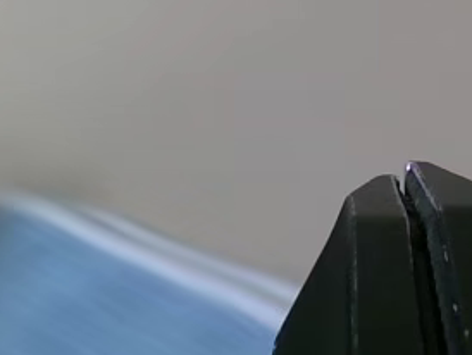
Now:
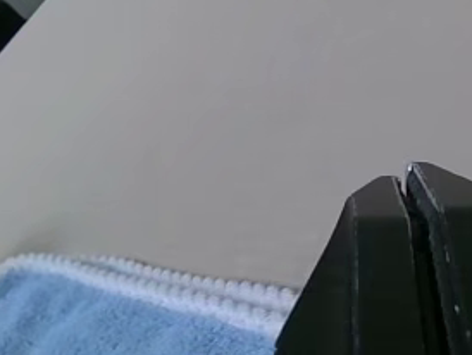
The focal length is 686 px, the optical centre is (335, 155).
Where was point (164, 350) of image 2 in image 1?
[174, 333]
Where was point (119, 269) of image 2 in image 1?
[126, 233]
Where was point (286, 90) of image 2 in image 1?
[332, 79]
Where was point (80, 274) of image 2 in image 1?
[80, 229]
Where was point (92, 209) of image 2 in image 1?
[97, 160]
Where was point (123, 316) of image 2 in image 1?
[128, 285]
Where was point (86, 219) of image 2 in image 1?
[91, 170]
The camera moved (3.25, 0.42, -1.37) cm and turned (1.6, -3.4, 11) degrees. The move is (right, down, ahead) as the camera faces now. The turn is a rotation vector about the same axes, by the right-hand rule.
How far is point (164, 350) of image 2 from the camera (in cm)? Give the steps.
Same point in image 1: (174, 333)
Lens distortion: small
Corrected for the turn = (174, 333) rotated by (-1.6, 3.4, -11) degrees = (253, 375)
Shift in x = 253 - 164 = 89 px
Pixels from centre = 253 - 335 = -82 px
Depth = (focal length · move right - pixels from centre · move ahead) / shift = (686 · 3.25 - (-82) · (-1.37)) / 89 = (2229.5 - 112.34) / 89 = 2117.16 / 89 = 23.8 cm
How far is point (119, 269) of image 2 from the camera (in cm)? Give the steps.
Same point in image 1: (126, 233)
Lens distortion: small
Corrected for the turn = (126, 233) rotated by (-1.6, 3.4, -11) degrees = (189, 285)
Shift in x = 189 - 119 = 70 px
Pixels from centre = 189 - 335 = -146 px
Depth = (focal length · move right - pixels from centre · move ahead) / shift = (686 · 3.25 - (-146) · (-1.37)) / 70 = (2229.5 - 200.02) / 70 = 2029.48 / 70 = 29.0 cm
